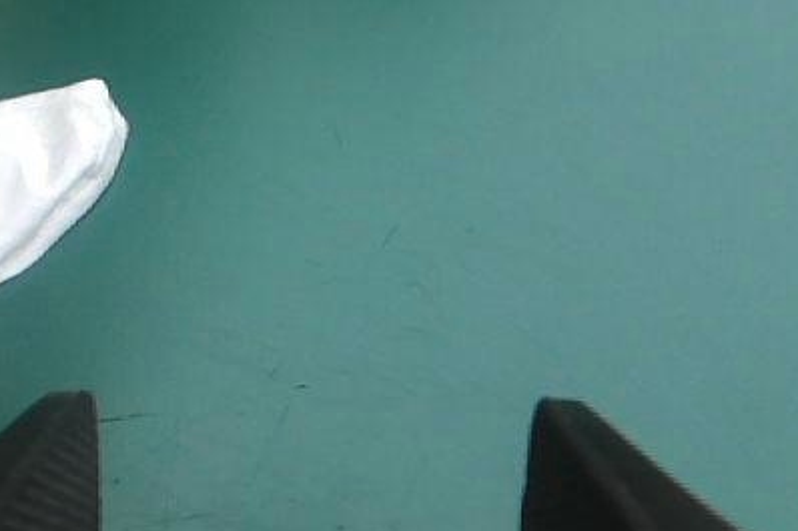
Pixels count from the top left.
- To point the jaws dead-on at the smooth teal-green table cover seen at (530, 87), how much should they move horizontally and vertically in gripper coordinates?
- Go 4.3 in to the right and 1.8 in down.
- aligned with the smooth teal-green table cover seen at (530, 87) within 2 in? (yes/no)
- No.
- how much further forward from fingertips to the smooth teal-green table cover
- Around 14.7 in to go.
